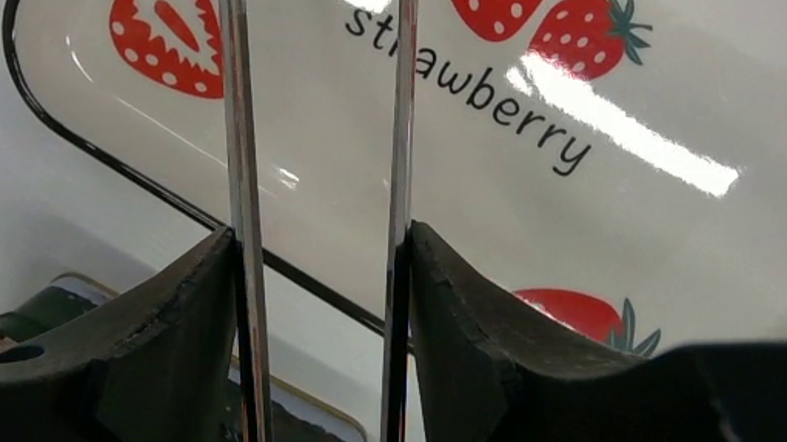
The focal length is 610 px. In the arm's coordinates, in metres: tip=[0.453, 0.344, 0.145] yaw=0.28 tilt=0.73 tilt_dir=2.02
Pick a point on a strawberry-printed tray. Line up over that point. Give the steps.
Strawberry-printed tray: pixel (624, 153)
Spot straight below the gripper: (370, 165)
Error right in the image ≈ 0.099 m
Error up in the image ≈ 0.007 m
Image right, in the arm's axes = (cos(yaw), sin(yaw)) = (cos(0.28), sin(0.28)) = (0.961, 0.276)
Image up, in the arm's axes = (-sin(yaw), cos(yaw)) = (-0.276, 0.961)
Move = error right × image right + error up × image up = 0.099 × (0.961, 0.276) + 0.007 × (-0.276, 0.961) = (0.093, 0.034) m
Goal = tip + move = (0.453, 0.344) + (0.093, 0.034) = (0.546, 0.378) m
Length of the move = √(0.093² + 0.034²) = 0.099 m
Lined up already (within 0.02 m)? 0.099 ≥ 0.02, so no
